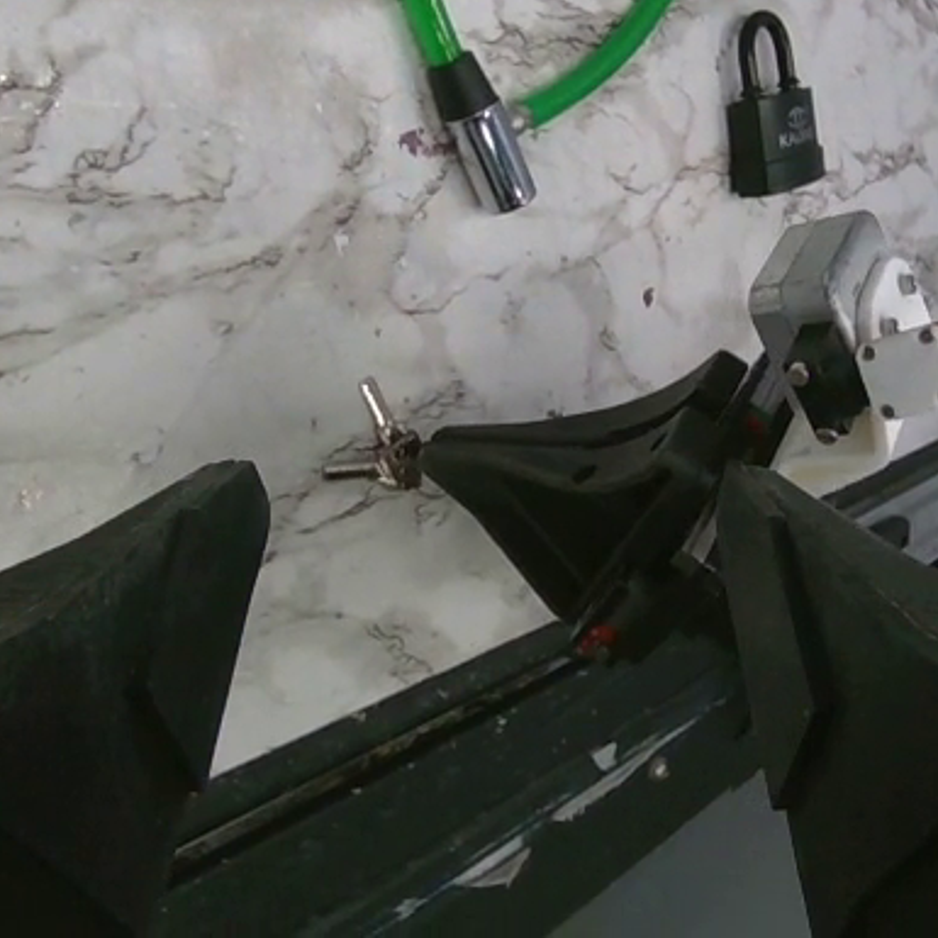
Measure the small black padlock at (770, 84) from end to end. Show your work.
Physical size ≈ 8.9 cm
Edge pixels: (765, 10), (778, 190)
Size in the image = √((778 − 765)² + (190 − 10)²) = 180 px
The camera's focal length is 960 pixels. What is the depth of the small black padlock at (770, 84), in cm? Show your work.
Depth = focal length × physical size ÷ size in the image = 960 × 8.9 ÷ 180 = 47.5 cm
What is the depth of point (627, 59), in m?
0.41
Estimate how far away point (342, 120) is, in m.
0.32
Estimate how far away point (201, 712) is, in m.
0.12
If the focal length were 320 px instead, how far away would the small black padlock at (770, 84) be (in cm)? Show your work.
Depth = focal length × physical size ÷ size in the image = 320 × 8.9 ÷ 180 = 15.8 cm
